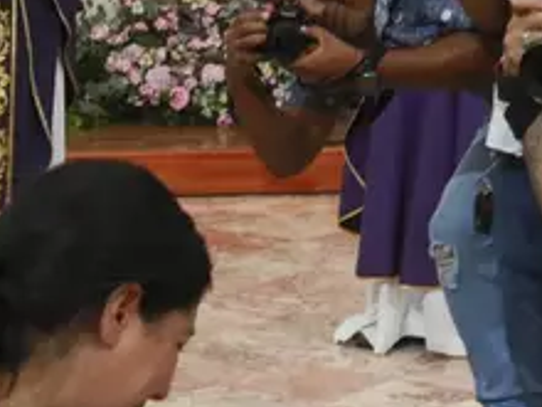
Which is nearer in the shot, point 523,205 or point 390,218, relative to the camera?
point 523,205

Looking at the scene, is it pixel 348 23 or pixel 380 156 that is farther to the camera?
pixel 380 156

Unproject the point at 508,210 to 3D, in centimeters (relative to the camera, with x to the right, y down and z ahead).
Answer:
(37, 1, 281)

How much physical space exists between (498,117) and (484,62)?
224mm

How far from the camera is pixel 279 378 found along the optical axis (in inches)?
188

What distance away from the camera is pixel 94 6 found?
25.1ft

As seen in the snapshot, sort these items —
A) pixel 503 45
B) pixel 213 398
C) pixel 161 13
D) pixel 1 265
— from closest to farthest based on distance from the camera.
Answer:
1. pixel 1 265
2. pixel 503 45
3. pixel 213 398
4. pixel 161 13

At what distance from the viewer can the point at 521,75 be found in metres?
2.44

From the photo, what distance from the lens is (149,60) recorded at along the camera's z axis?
24.6 feet

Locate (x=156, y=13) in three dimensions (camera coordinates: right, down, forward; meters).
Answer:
(-0.47, -0.78, 7.47)

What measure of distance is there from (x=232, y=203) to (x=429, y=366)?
8.16 feet

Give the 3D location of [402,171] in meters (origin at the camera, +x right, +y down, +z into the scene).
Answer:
(0.36, -0.09, 4.96)

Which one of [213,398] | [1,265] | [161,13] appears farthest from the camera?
[161,13]

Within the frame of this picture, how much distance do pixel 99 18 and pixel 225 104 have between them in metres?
0.63

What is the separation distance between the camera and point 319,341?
16.9 feet

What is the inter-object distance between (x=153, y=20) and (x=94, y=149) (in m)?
0.59

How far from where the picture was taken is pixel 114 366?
6.38ft

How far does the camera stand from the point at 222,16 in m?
7.42

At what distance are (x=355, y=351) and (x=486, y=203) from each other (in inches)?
88.1

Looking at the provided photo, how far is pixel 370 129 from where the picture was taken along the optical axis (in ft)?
16.5

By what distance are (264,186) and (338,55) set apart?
4377mm

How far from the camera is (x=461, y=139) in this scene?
16.1 feet

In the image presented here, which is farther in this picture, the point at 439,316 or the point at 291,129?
the point at 439,316
